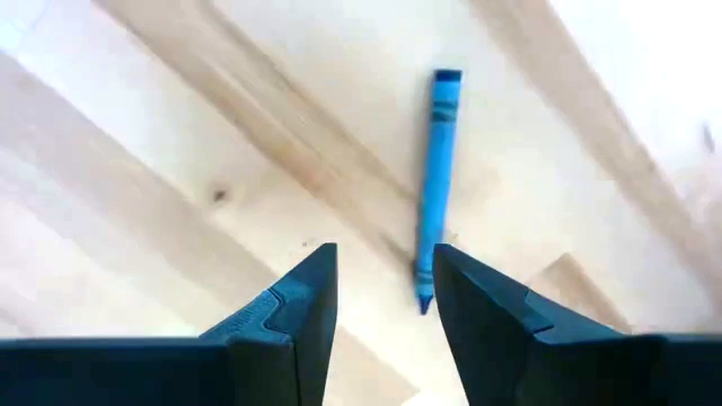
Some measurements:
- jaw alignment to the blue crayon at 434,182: 1.5 cm right / 1.6 cm up.
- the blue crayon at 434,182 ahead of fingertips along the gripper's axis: 2.9 cm.
